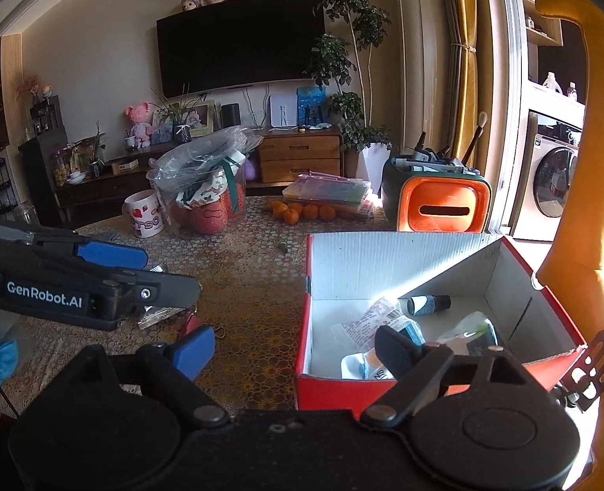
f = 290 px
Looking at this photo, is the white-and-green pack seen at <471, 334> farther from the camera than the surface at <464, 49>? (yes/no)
No.
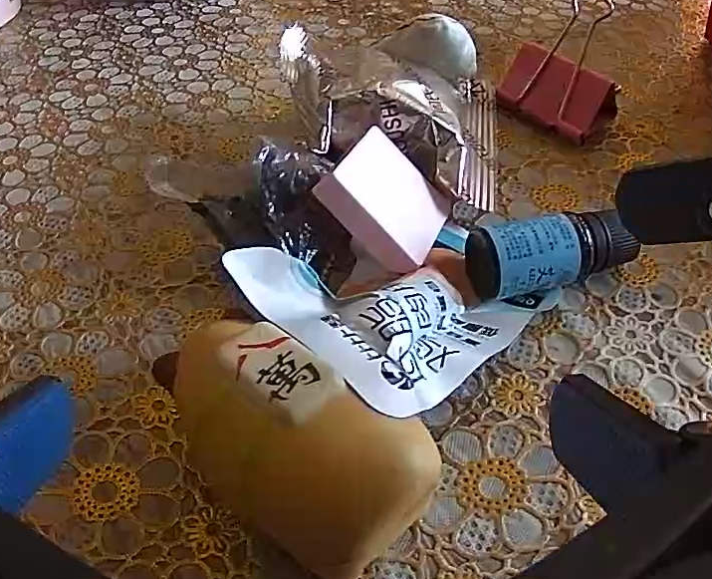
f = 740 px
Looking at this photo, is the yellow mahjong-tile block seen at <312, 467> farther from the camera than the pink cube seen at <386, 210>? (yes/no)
No.
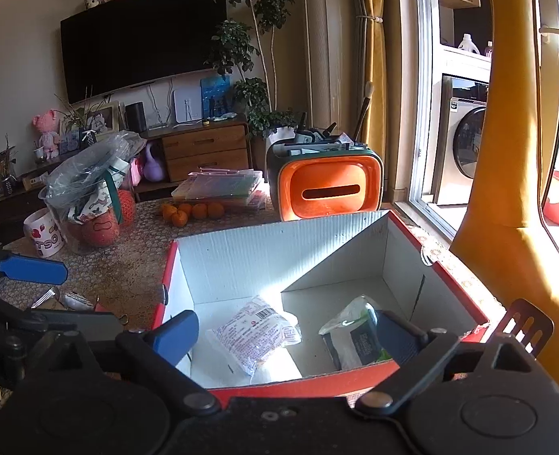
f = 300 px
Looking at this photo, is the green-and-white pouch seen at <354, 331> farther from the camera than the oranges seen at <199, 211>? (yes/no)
No.
